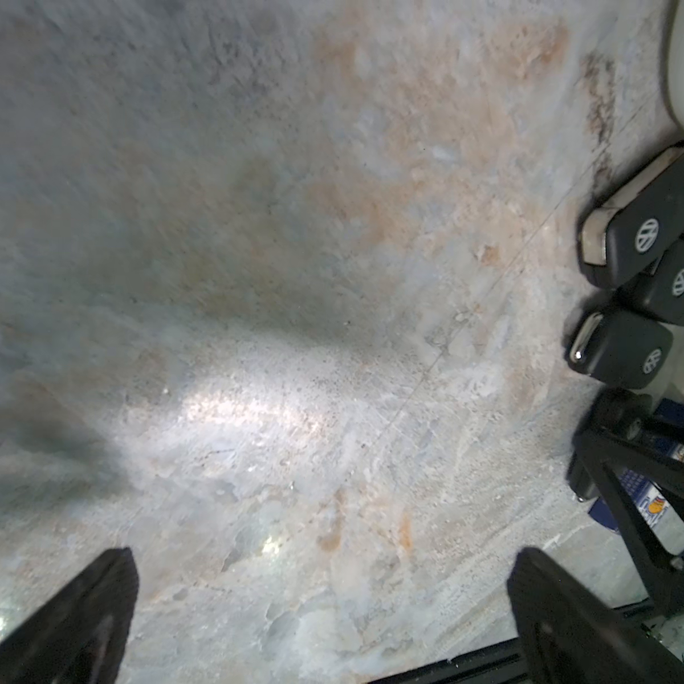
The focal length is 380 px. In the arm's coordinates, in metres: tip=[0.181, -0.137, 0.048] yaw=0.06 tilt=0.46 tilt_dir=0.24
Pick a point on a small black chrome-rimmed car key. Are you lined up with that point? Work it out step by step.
Small black chrome-rimmed car key: pixel (651, 210)
Where the gripper would land: (266, 462)
Gap right in the picture ≈ 0.153 m
Gap up in the picture ≈ 0.072 m
Picture right, in the arm's axes = (cos(yaw), sin(yaw)) = (cos(0.06), sin(0.06)) = (0.998, 0.060)
Picture up, in the arm's axes = (-sin(yaw), cos(yaw)) = (-0.060, 0.998)
Move = gap right × picture right + gap up × picture up = 0.153 × (0.998, 0.060) + 0.072 × (-0.060, 0.998) = (0.148, 0.081) m
New position = tip + move = (0.181, -0.137) + (0.148, 0.081) = (0.329, -0.056) m
Distance to move = √(0.148² + 0.081²) = 0.169 m
Lined up (within 0.02 m)? 0.169 ≥ 0.02, so no
